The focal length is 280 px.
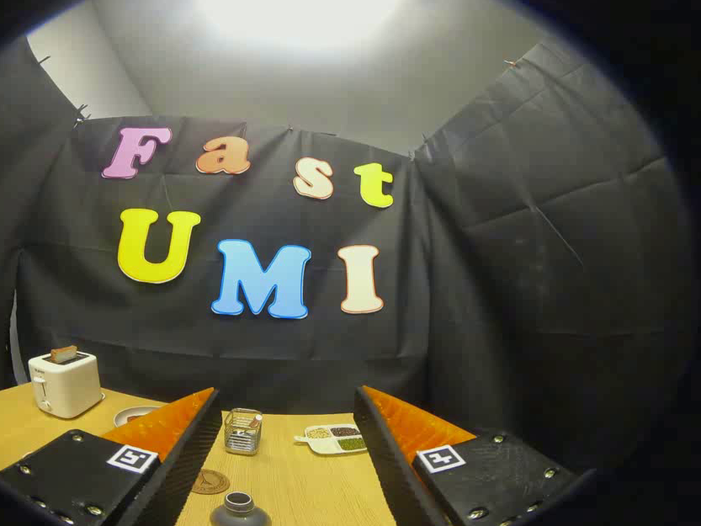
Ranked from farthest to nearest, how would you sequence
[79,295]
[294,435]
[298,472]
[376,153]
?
[376,153] > [79,295] > [294,435] > [298,472]

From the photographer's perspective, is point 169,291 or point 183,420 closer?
point 183,420

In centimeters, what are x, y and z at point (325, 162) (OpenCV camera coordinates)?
(-8.8, -49.0, 109.1)

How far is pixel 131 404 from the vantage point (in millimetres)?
502

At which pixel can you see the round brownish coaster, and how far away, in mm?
[210,480], 282 mm

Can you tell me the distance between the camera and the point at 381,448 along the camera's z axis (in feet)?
0.295

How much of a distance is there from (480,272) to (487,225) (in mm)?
164

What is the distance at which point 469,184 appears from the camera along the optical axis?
0.874 m

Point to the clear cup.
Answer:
[242,433]

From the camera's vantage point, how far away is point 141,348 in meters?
0.697

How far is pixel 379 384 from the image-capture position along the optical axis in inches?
32.42

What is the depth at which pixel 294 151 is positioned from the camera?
1.079 meters

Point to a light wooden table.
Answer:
(320, 499)

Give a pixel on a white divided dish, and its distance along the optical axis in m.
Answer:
(333, 438), 0.528 m

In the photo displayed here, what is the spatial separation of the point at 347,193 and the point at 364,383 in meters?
0.800

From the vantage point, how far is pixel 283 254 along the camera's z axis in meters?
0.926

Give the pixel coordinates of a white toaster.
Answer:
(64, 383)

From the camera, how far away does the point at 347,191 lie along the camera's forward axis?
1.067 metres

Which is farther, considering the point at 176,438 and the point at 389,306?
the point at 389,306

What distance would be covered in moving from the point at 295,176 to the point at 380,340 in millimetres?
773

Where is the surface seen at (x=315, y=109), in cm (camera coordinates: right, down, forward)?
(-18.4, -130.4, 173.3)

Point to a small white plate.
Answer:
(135, 412)

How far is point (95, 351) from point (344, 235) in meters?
1.081
